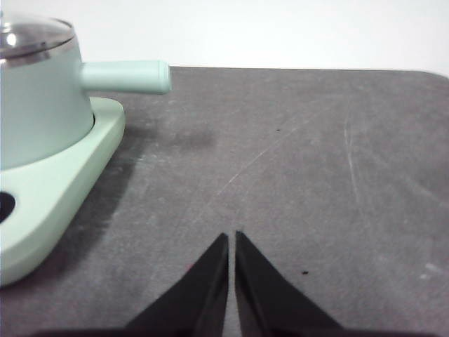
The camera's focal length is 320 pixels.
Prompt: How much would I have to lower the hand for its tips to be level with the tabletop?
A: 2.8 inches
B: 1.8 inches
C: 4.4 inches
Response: C

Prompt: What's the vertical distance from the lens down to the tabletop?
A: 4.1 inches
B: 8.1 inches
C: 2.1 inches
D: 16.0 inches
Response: B

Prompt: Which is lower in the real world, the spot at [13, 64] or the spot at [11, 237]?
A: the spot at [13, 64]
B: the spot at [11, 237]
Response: B

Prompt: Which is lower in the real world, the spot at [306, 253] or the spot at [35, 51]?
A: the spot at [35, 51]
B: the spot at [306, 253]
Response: B

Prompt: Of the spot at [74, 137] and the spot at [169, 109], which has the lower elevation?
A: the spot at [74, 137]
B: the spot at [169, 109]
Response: B

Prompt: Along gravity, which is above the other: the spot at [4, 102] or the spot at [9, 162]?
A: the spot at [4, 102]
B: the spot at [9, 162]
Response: A

